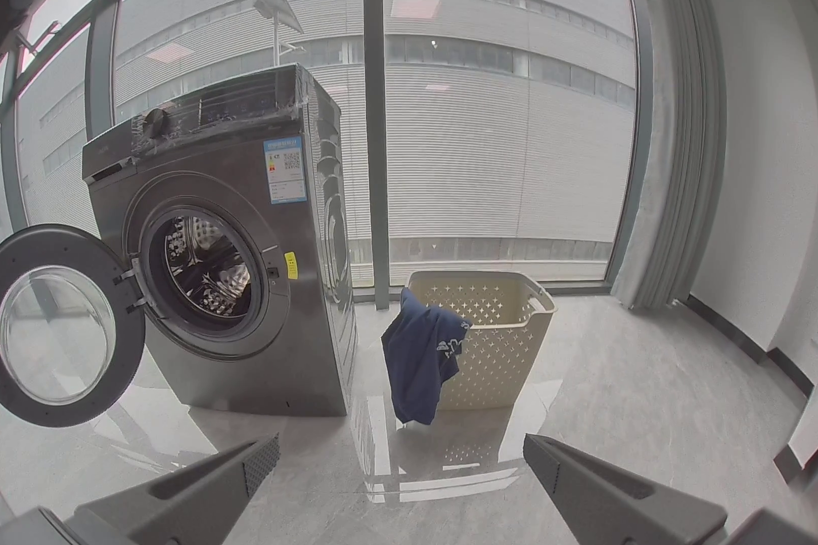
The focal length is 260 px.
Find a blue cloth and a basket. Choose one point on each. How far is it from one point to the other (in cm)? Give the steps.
Blue cloth: at (422, 342), depth ≈ 56.2 cm
Basket: at (510, 312), depth ≈ 81.1 cm
Offset across the image ≈ 32.0 cm
Depth offset = 81.1 − 56.2 = 24.9 cm
Straight-line distance = √(offset across the image² + depth offset²) = √(32.0² + 24.9²) = 40.5 cm
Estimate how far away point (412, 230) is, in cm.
124.4
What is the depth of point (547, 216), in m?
1.242
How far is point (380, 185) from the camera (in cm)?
99.9
